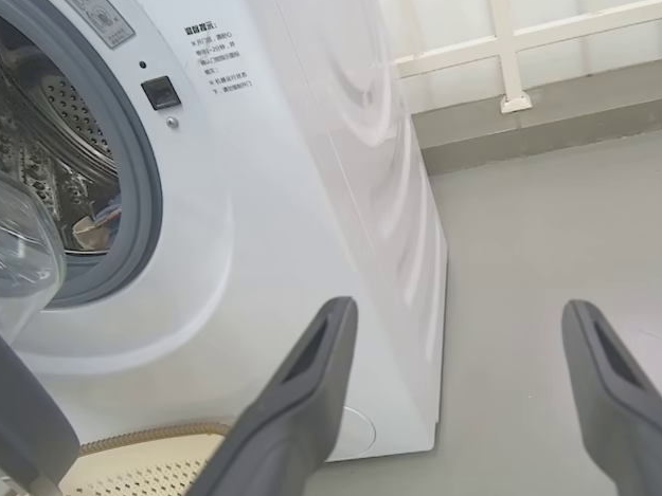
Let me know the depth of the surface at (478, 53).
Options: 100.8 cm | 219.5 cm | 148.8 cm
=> 100.8 cm
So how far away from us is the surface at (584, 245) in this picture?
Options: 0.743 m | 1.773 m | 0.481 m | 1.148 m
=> 0.743 m
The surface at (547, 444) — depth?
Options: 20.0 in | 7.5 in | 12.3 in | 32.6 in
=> 20.0 in
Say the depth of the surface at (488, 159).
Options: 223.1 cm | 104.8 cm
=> 104.8 cm
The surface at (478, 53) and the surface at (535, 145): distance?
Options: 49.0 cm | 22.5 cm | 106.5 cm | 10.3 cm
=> 22.5 cm
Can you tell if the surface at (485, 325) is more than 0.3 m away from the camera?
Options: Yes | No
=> Yes
